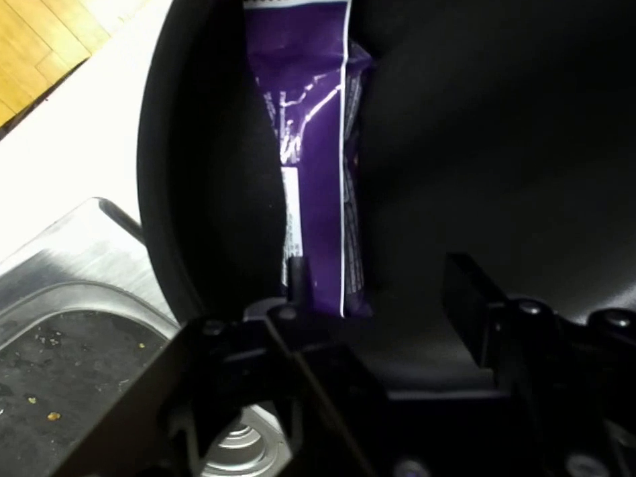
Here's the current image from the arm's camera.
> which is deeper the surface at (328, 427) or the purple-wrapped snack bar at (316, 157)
The purple-wrapped snack bar at (316, 157)
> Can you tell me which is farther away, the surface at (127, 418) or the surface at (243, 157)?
The surface at (243, 157)
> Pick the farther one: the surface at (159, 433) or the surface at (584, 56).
The surface at (584, 56)
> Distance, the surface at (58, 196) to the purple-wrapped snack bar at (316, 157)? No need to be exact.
13 centimeters
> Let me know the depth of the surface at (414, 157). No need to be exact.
22 centimeters
